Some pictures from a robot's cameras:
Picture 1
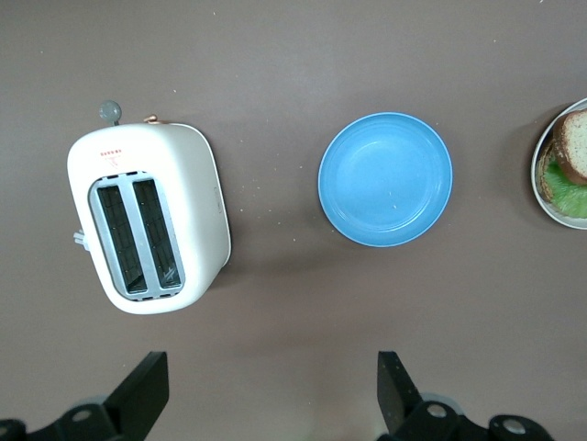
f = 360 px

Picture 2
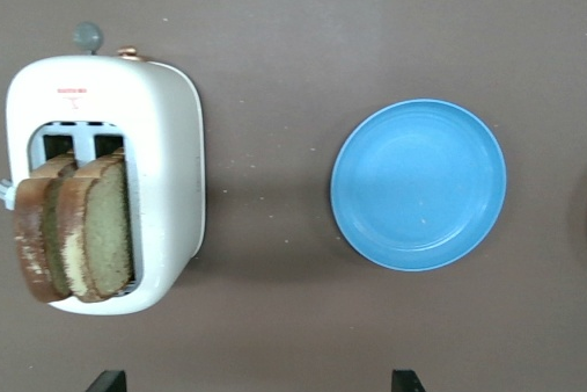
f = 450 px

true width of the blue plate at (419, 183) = 8in
